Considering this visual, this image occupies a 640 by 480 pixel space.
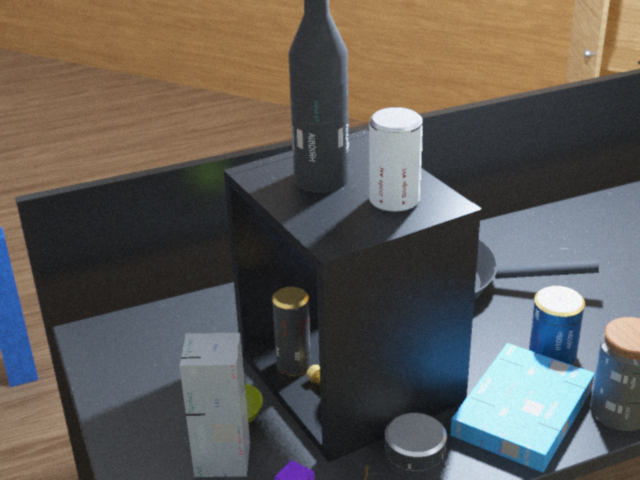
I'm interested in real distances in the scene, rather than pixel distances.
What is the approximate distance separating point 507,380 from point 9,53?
396.3cm

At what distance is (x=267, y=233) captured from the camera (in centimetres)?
144.3

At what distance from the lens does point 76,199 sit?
5.354 feet

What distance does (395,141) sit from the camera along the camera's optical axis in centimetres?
120.3

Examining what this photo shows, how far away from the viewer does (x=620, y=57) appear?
313.9 cm

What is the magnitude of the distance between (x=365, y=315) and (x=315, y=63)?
1.069ft

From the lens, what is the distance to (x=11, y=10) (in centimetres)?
467.4

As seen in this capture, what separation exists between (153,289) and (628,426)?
2.839 ft

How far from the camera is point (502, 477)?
4.314ft

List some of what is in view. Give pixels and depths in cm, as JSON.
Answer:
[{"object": "box", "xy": [215, 404], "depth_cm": 125.7}]

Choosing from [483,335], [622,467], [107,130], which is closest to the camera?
[483,335]

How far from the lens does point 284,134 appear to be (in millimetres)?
3942

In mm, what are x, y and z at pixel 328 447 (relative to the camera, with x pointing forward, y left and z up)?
(1330, -12, -285)

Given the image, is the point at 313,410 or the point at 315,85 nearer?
the point at 315,85

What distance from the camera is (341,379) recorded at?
1.279 meters

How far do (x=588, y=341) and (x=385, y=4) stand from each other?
7.928 feet

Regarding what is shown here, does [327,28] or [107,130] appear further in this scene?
[107,130]

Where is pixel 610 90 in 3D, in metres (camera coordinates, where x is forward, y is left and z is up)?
(1.965, -0.589, 0.303)
